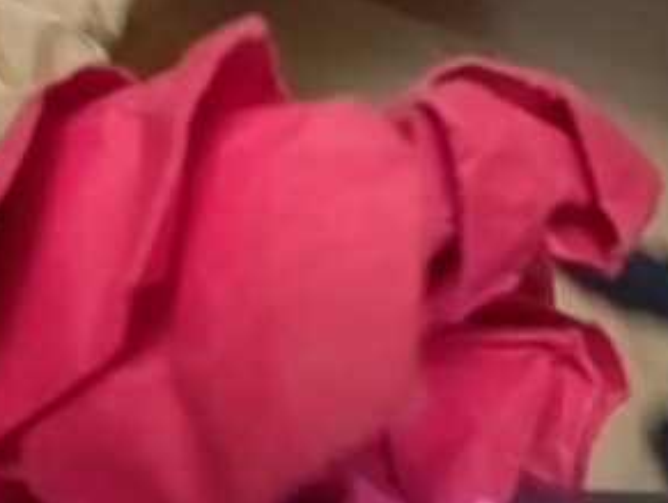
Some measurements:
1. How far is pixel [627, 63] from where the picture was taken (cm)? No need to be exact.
Its depth is about 21 cm.
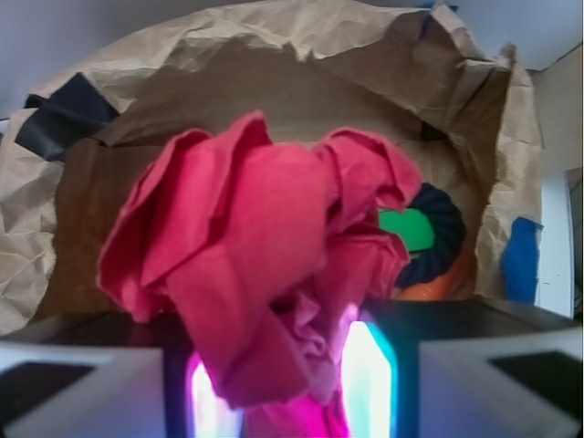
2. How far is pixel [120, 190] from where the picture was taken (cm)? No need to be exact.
Its depth is about 22 cm.
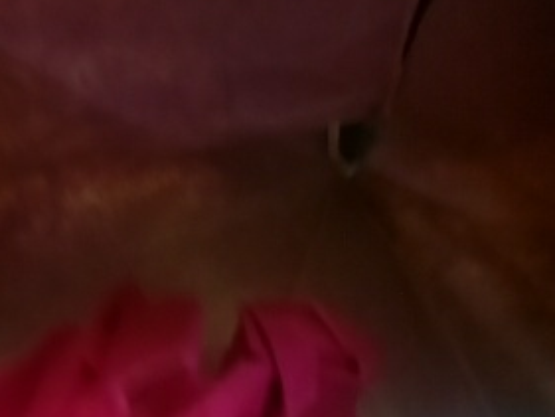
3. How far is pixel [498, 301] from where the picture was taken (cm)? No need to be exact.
Its depth is about 12 cm.
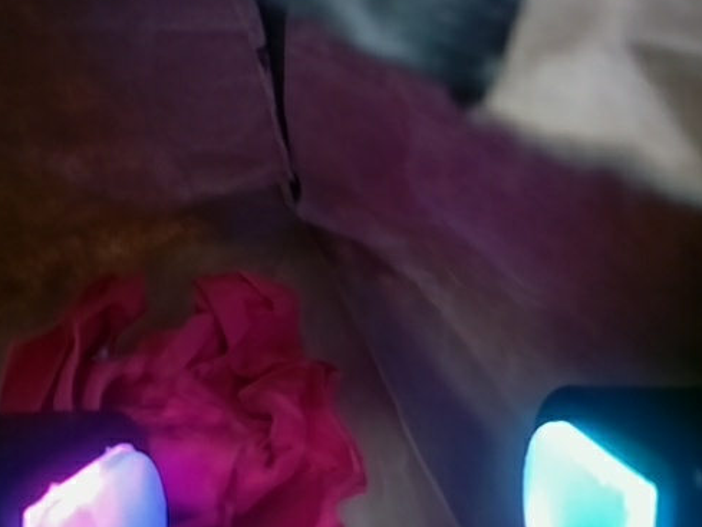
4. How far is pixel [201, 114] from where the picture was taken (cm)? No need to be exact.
Its depth is about 9 cm.
